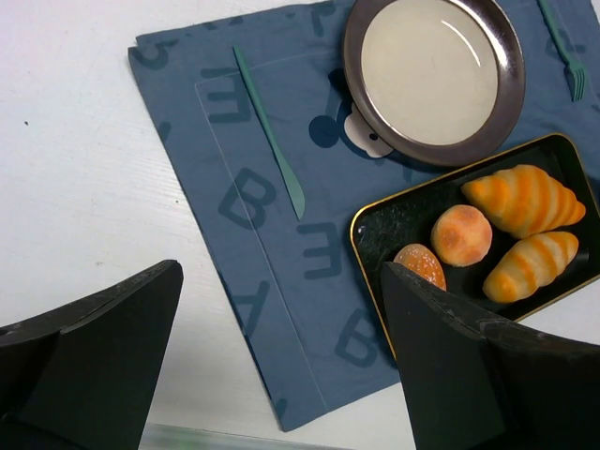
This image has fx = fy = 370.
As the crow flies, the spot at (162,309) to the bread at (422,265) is 0.289 m.
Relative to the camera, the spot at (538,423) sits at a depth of 0.058 m.
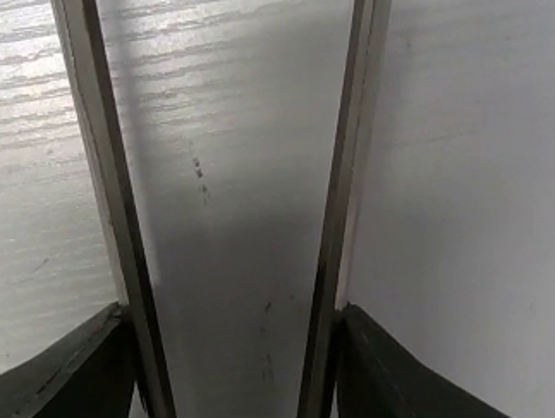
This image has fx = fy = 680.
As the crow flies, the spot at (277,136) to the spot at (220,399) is 0.061 m.
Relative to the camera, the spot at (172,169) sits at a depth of 0.141 m.
